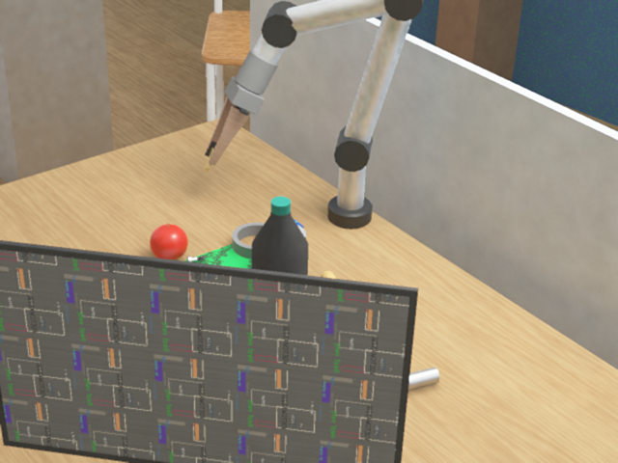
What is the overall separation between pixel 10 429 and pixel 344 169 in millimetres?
892

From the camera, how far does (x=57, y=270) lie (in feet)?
4.305

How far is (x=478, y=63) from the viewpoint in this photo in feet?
14.363

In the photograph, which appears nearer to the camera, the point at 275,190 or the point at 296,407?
the point at 296,407

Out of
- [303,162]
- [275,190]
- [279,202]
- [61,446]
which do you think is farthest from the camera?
[303,162]

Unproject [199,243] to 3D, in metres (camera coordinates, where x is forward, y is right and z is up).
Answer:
(2.131, -0.211, -0.023)

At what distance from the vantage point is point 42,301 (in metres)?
1.341

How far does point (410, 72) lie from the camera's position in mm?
2145

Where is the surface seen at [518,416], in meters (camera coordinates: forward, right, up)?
(1.736, 0.328, -0.290)

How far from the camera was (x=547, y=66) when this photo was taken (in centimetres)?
441.1

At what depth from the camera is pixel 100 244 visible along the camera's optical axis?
2118 mm

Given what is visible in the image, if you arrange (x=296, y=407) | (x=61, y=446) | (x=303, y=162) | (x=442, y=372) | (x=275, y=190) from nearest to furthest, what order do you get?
(x=296, y=407), (x=61, y=446), (x=442, y=372), (x=275, y=190), (x=303, y=162)

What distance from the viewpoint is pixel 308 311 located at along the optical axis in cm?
128.5

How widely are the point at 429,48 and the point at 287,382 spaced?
3.102 feet

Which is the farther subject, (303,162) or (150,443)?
(303,162)

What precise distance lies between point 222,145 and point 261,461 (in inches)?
34.66

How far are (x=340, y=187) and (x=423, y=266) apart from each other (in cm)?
23.4

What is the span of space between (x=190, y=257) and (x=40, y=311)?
719 millimetres

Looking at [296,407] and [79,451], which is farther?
[79,451]

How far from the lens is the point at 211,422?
1.402 metres

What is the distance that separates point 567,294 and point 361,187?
449mm

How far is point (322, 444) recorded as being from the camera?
4.563ft

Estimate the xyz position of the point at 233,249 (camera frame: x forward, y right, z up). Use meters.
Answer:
(2.110, -0.145, -0.034)
